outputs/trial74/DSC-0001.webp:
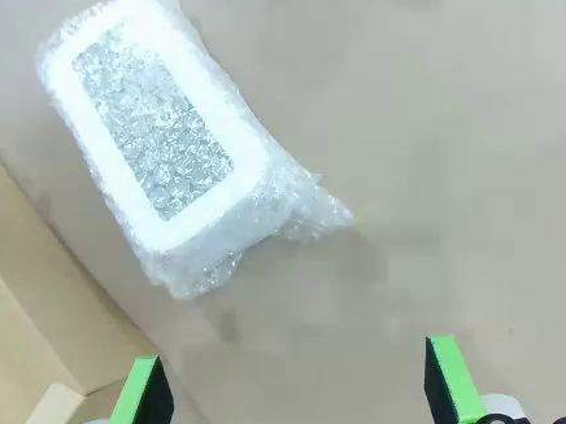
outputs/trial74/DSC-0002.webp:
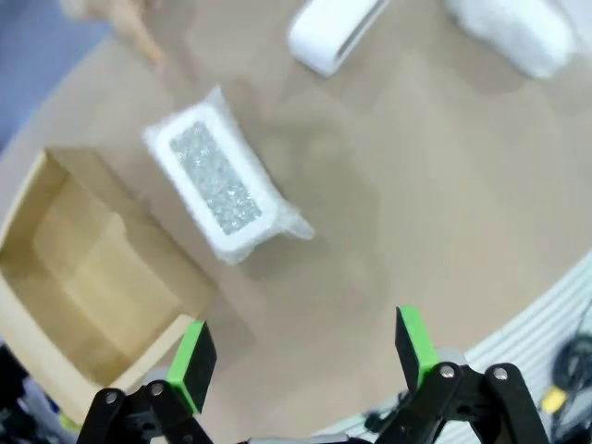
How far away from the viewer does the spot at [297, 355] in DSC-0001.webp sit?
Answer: 24.3cm.
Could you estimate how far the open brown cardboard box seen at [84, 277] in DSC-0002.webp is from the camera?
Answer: 38.3cm.
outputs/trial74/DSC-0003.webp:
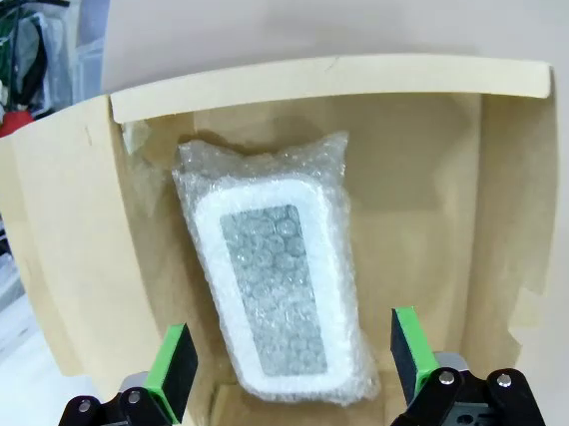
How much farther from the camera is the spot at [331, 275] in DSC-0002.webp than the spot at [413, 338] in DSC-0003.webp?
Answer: 26.1cm.
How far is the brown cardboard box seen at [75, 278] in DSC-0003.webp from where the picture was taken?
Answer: 20.6cm.
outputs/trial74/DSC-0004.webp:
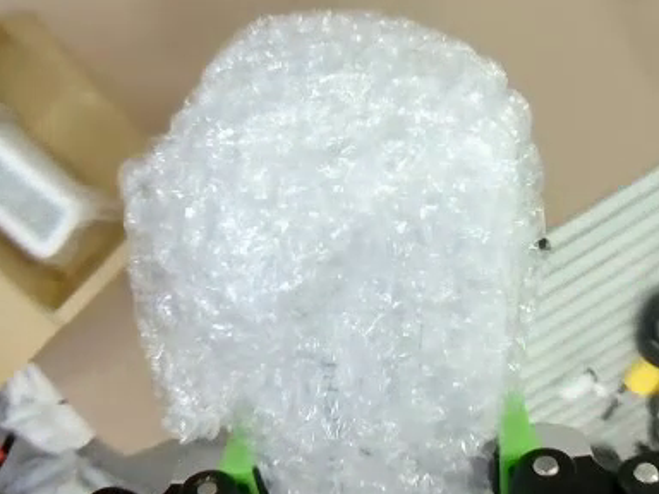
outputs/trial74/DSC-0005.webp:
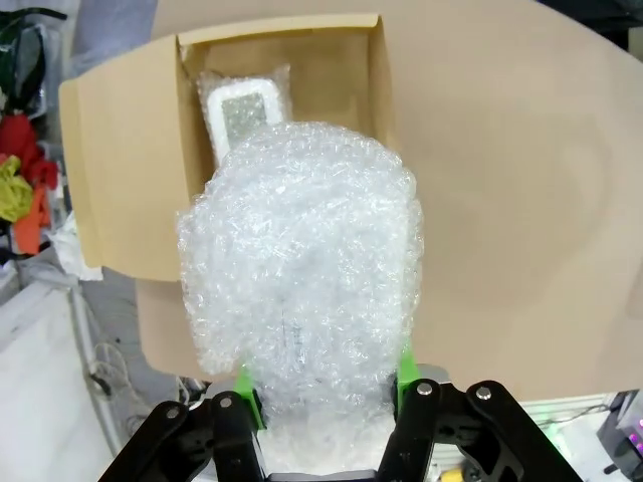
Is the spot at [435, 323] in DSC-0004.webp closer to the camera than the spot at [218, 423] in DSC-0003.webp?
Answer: Yes.
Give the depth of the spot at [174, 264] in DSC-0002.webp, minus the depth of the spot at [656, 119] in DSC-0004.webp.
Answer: -29.1cm.
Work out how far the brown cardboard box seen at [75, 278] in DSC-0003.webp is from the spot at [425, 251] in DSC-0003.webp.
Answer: 23.1cm.
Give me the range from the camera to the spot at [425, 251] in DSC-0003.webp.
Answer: 22.8cm.
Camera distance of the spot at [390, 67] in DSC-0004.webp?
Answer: 11.6cm.
